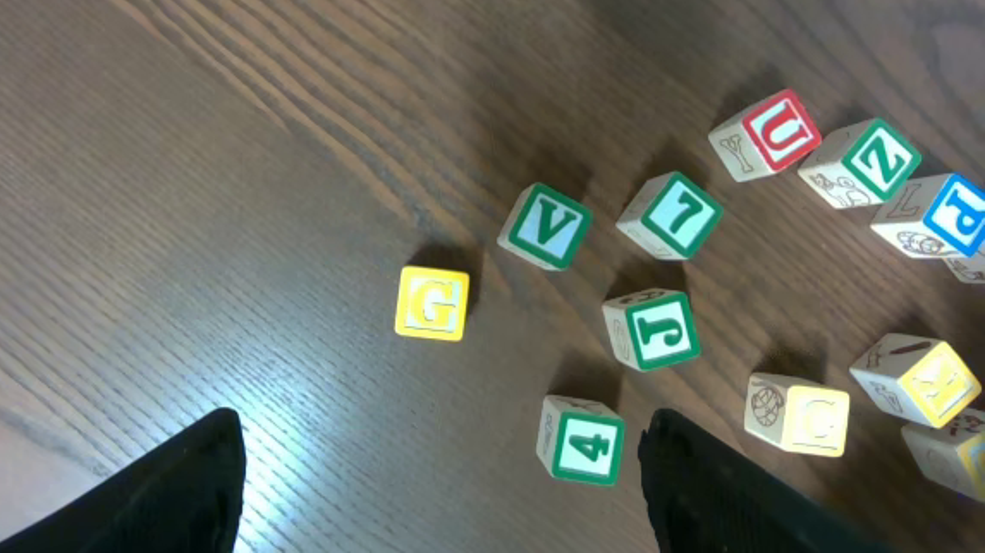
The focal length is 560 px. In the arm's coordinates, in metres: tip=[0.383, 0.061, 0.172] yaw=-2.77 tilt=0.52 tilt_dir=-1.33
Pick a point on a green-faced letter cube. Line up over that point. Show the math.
Green-faced letter cube: pixel (650, 320)
Spot straight below the gripper: (410, 340)
Gap right in the image ≈ 0.107 m
Gap up in the image ≈ 0.009 m
Image right, in the arm's axes = (cos(yaw), sin(yaw)) = (cos(-2.77), sin(-2.77)) = (-0.932, -0.363)
Image up, in the arm's axes = (-sin(yaw), cos(yaw)) = (0.363, -0.932)
Move = gap right * image right + gap up * image up = 0.107 * (-0.932, -0.363) + 0.009 * (0.363, -0.932) = (-0.096, -0.047) m
Goal = tip + move = (0.383, 0.061) + (-0.096, -0.047) = (0.287, 0.014) m
Length of the move = sqrt((-0.096)^2 + (-0.047)^2) = 0.107 m
Lined up before the move (within 0.02 m)? 0.107 >= 0.02, so no
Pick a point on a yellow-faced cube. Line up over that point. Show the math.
Yellow-faced cube: pixel (432, 296)
Spot straight below the gripper: (410, 340)
Gap right in the image ≈ 0.009 m
Gap up in the image ≈ 0.019 m
Image right, in the arm's axes = (cos(yaw), sin(yaw)) = (cos(-2.77), sin(-2.77)) = (-0.932, -0.363)
Image up, in the arm's axes = (-sin(yaw), cos(yaw)) = (0.363, -0.932)
Move = gap right * image right + gap up * image up = 0.009 * (-0.932, -0.363) + 0.019 * (0.363, -0.932) = (-0.001, -0.021) m
Goal = tip + move = (0.383, 0.061) + (-0.001, -0.021) = (0.382, 0.040) m
Length of the move = sqrt((-0.001)^2 + (-0.021)^2) = 0.021 m
Lined up before the move (within 0.02 m)? 0.021 >= 0.02, so no
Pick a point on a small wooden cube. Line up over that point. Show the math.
Small wooden cube: pixel (581, 430)
Spot straight below the gripper: (410, 340)
Gap right in the image ≈ 0.076 m
Gap up in the image ≈ -0.039 m
Image right, in the arm's axes = (cos(yaw), sin(yaw)) = (cos(-2.77), sin(-2.77)) = (-0.932, -0.363)
Image up, in the arm's axes = (-sin(yaw), cos(yaw)) = (0.363, -0.932)
Move = gap right * image right + gap up * image up = 0.076 * (-0.932, -0.363) + (-0.039) * (0.363, -0.932) = (-0.085, 0.009) m
Goal = tip + move = (0.383, 0.061) + (-0.085, 0.009) = (0.298, 0.070) m
Length of the move = sqrt((-0.085)^2 + 0.009^2) = 0.085 m
Lined up before the move (within 0.02 m)? 0.085 >= 0.02, so no
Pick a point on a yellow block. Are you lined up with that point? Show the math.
Yellow block: pixel (941, 383)
Spot straight below the gripper: (410, 340)
Gap right in the image ≈ 0.245 m
Gap up in the image ≈ -0.019 m
Image right, in the arm's axes = (cos(yaw), sin(yaw)) = (cos(-2.77), sin(-2.77)) = (-0.932, -0.363)
Image up, in the arm's axes = (-sin(yaw), cos(yaw)) = (0.363, -0.932)
Move = gap right * image right + gap up * image up = 0.245 * (-0.932, -0.363) + (-0.019) * (0.363, -0.932) = (-0.235, -0.071) m
Goal = tip + move = (0.383, 0.061) + (-0.235, -0.071) = (0.148, -0.010) m
Length of the move = sqrt((-0.235)^2 + (-0.071)^2) = 0.245 m
Lined up (within 0.02 m)? 0.245 >= 0.02, so no
